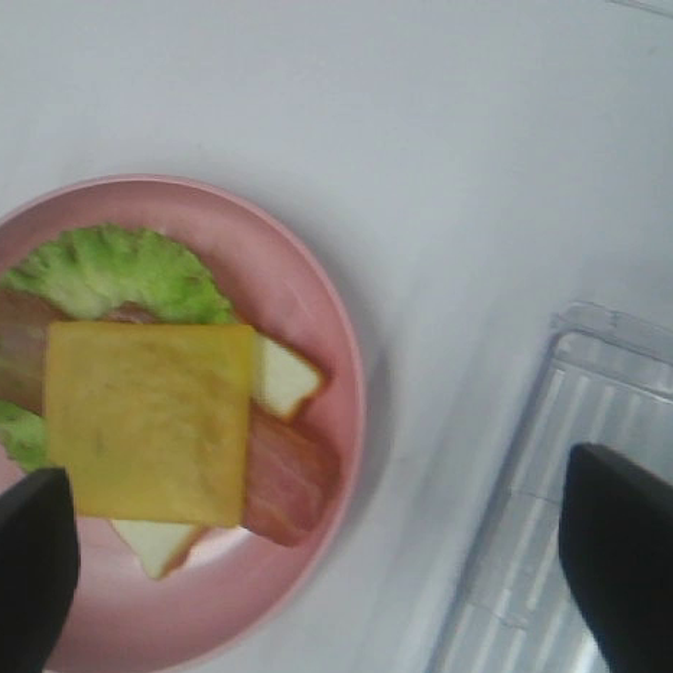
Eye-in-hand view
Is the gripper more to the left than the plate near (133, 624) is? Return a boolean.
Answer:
False
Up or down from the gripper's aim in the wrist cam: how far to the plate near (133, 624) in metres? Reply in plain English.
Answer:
In tool coordinates, the vertical delta from the gripper's pointing axis to the plate near (133, 624) is 0.154 m down.
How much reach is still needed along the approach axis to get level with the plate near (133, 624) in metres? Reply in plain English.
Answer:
In the gripper's forward direction, the gap from the tips to the plate near (133, 624) measures 0.138 m.
